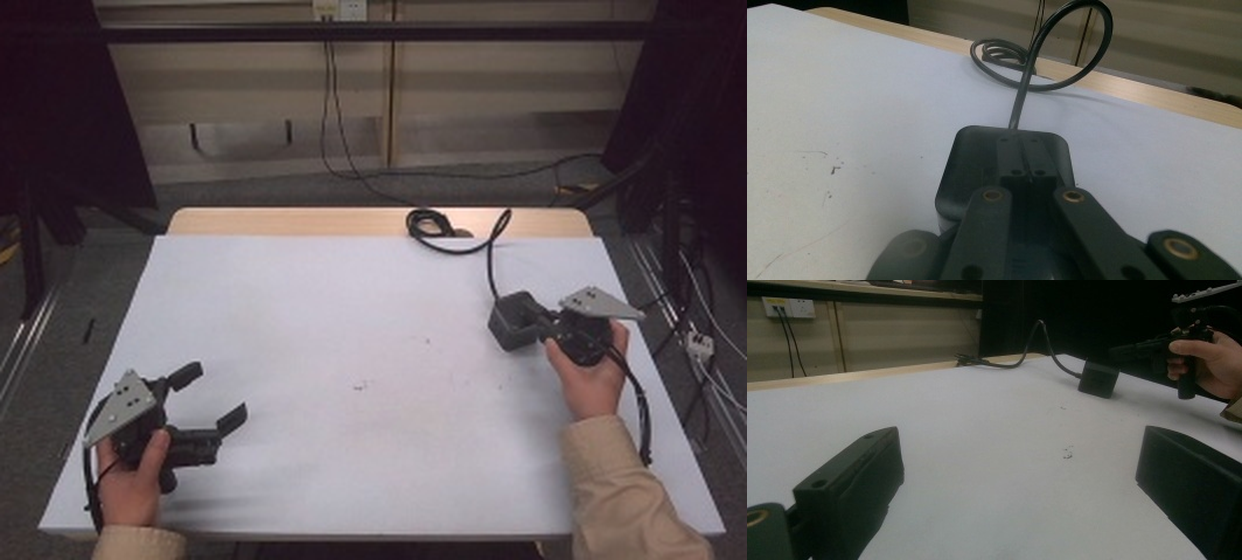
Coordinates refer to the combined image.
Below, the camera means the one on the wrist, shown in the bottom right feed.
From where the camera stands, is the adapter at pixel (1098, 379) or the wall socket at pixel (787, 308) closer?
The adapter
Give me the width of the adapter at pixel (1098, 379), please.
5.5 cm
